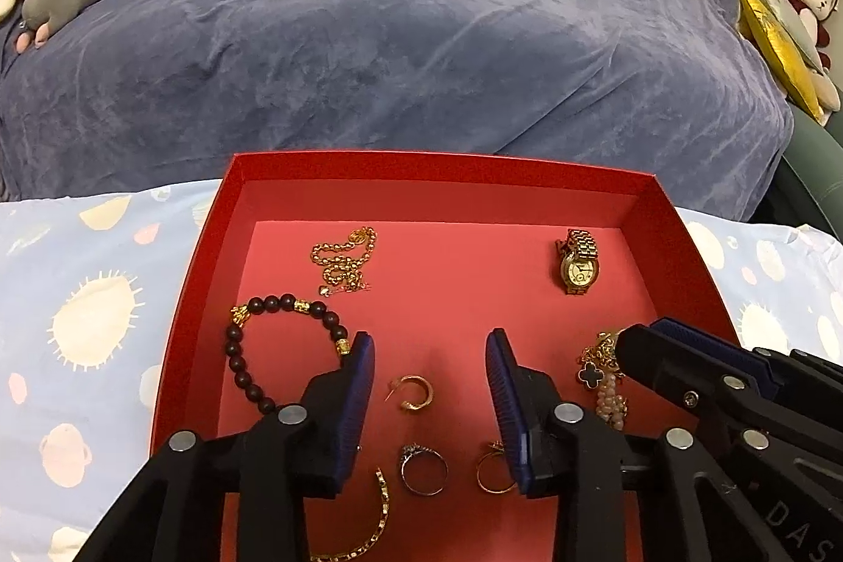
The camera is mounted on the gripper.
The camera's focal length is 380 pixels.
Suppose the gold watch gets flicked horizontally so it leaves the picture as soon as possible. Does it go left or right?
Right.
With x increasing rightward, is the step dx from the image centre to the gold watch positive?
Yes.
